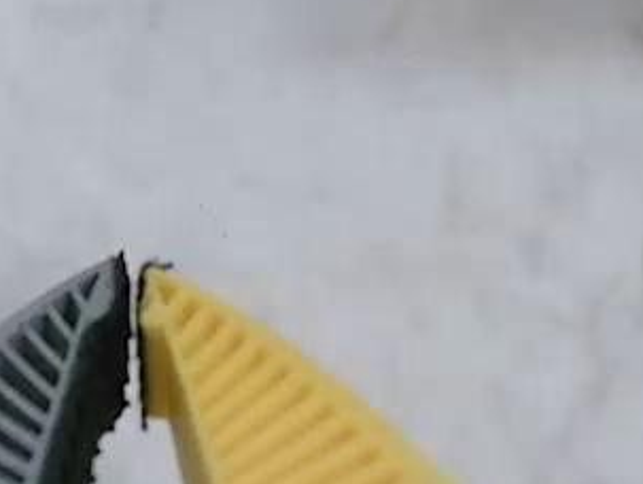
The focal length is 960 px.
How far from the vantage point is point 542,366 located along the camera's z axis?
18.6 cm

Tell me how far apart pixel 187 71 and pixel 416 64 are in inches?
1.97

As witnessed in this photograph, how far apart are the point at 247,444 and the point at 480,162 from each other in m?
0.11

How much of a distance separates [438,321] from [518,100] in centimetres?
5.1

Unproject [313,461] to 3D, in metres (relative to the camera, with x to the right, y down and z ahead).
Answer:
(-0.001, 0.023, 0.103)

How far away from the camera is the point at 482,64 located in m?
0.21

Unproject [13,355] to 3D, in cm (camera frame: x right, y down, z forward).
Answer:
(-3.5, 1.3, 10.9)

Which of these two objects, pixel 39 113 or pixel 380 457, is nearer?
pixel 380 457

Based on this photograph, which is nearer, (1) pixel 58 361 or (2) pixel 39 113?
(1) pixel 58 361

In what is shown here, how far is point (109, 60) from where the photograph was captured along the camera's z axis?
21.0 centimetres

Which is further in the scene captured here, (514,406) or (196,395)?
(514,406)

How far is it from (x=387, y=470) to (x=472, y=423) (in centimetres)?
8.3

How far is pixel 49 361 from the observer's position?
4.30 inches

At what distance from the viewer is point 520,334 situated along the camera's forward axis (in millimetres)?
188

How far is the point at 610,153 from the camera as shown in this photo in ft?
0.66

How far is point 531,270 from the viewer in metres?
0.19

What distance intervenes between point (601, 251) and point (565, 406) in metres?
0.03

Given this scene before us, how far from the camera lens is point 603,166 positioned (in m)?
0.20

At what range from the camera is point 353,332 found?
0.19m

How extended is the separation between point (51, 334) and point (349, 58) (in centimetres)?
11.3

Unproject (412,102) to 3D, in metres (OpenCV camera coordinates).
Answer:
(0.019, -0.029, 0.204)
